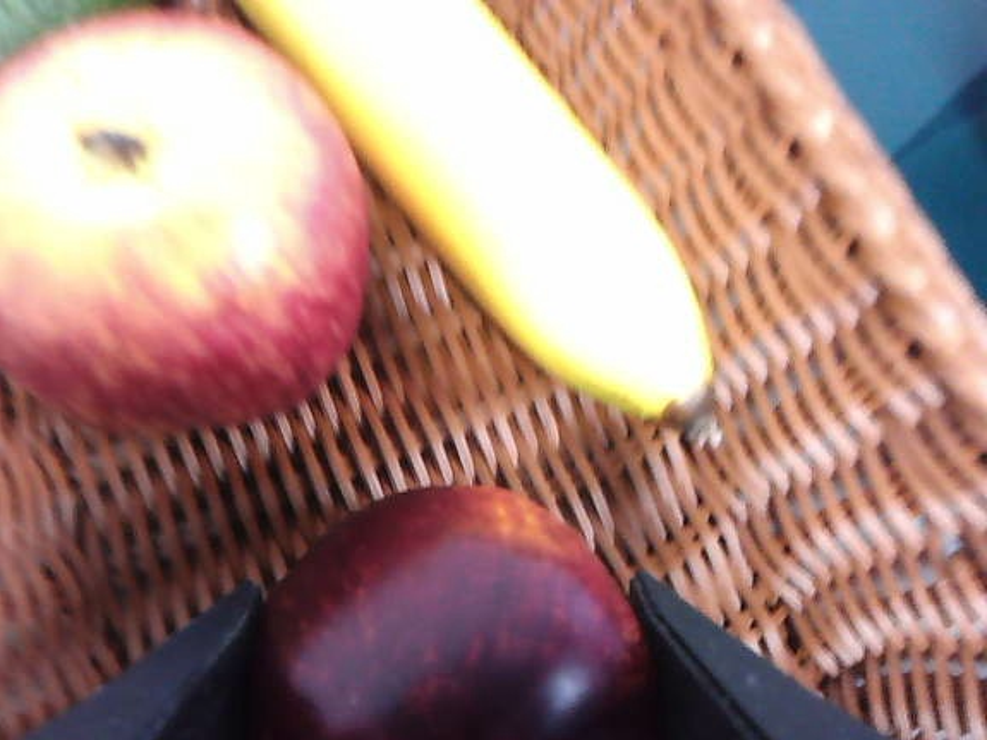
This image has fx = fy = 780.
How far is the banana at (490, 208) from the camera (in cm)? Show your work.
Physical span ≈ 3.7 cm
Opposite edges: (438, 251), (586, 131)
Span in the image = sqrt((586 - 438)^2 + (251 - 131)^2) = 191 px
Distance from the camera = focal length * physical span / span in the image = 780 * 3.7 / 191 = 15.1 cm
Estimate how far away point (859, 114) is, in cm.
20.8
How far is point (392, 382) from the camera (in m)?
0.178
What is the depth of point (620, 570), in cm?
16.9
